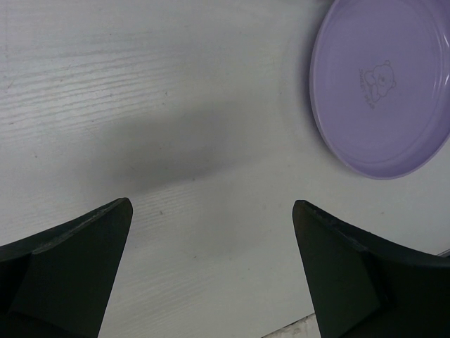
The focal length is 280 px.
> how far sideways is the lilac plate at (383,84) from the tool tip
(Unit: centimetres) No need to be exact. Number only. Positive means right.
+17
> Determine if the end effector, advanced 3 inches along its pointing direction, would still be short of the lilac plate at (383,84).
yes
